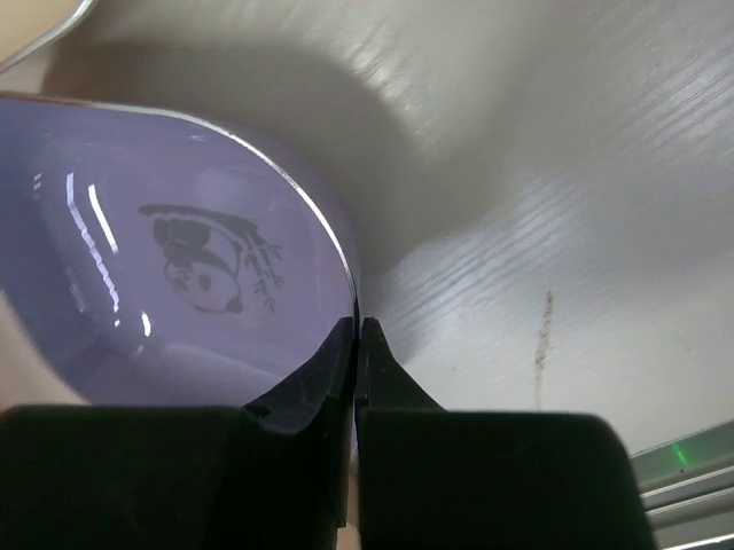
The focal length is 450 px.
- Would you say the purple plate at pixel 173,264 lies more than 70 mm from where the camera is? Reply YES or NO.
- YES
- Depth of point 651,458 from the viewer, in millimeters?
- About 179 mm from the camera.
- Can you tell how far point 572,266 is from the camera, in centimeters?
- It's about 13.9 cm away.
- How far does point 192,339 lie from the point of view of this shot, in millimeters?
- Its depth is about 197 mm.
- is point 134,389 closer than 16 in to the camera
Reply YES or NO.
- YES
